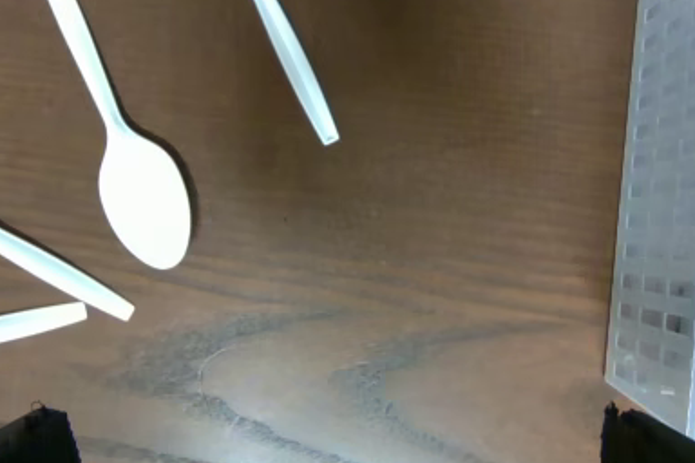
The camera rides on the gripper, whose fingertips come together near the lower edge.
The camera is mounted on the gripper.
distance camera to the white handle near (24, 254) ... 0.27m.
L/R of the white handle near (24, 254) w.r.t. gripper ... Left.
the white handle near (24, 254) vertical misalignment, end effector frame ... Down: 0.06m.
